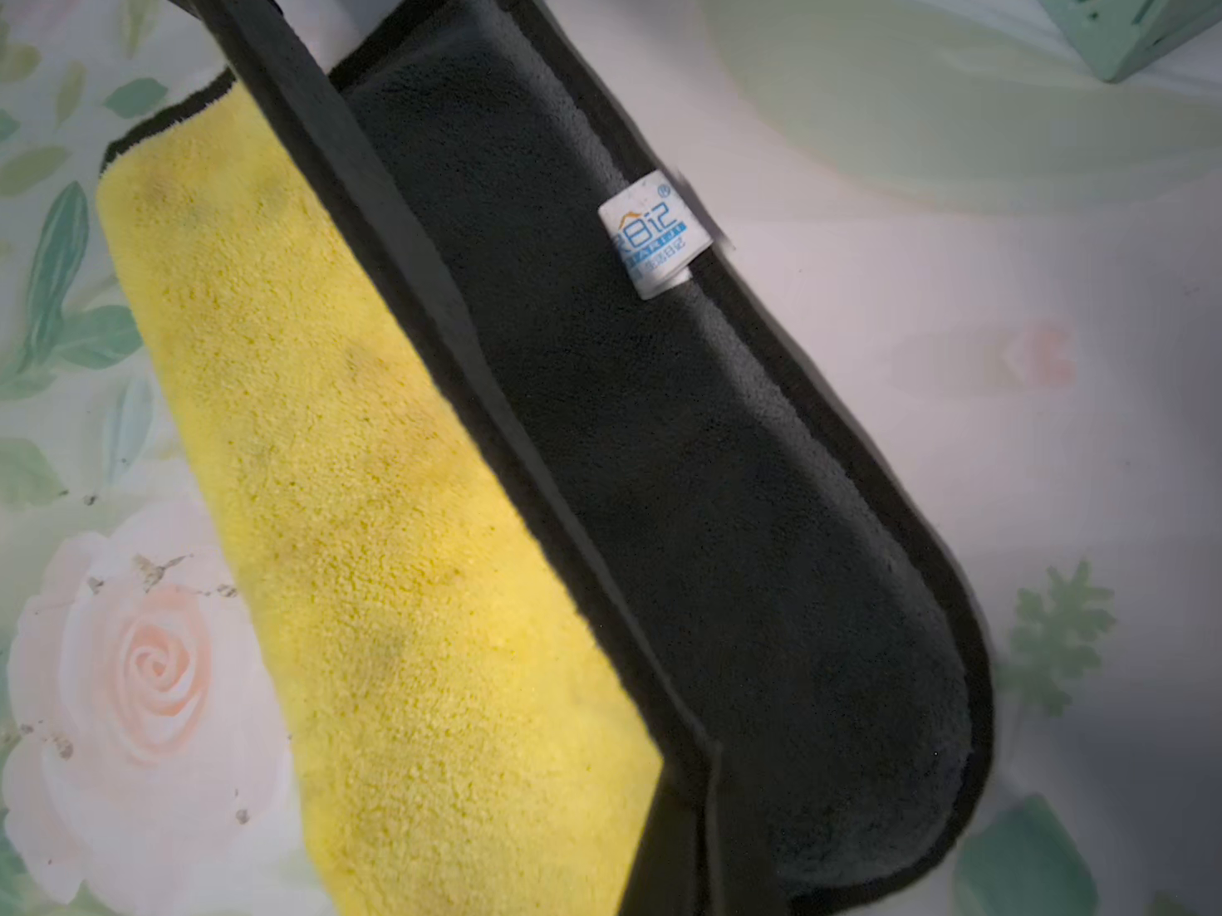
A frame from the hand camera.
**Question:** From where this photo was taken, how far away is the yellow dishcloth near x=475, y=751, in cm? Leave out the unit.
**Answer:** 14.7

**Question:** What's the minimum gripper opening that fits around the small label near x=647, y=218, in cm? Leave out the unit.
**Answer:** 2.4

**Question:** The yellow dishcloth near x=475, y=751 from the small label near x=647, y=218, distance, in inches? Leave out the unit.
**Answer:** 5.7

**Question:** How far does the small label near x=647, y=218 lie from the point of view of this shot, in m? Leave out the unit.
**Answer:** 0.161

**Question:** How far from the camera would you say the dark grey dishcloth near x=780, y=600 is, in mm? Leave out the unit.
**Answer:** 147

